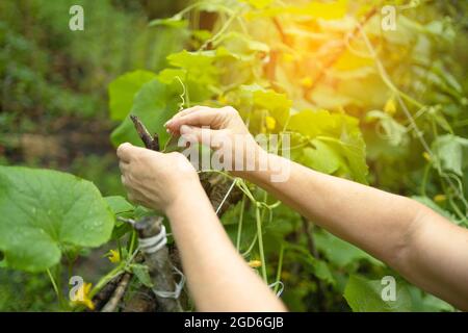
What's the depth of the brown branch seen at (158, 263) in this frame?

I'd estimate 108.2 cm.

Work out which of the wooden stick seen at (146, 134) and the spot at pixel (201, 56) is closer to the camera.

Closer: the wooden stick seen at (146, 134)

Report the depth value at the spot at pixel (216, 145).

It's 118.3 cm away.

How much distance lies between the spot at pixel (36, 176) and the brown branch seen at (158, 263), point to point?

About 20.1 cm.

If you measured from the camera, would the spot at pixel (144, 97) or the spot at pixel (36, 176) be closer?

The spot at pixel (36, 176).

How much is the distance from the spot at pixel (144, 97) to the wooden stick seen at (146, 134)?

Just about 37.1 cm.

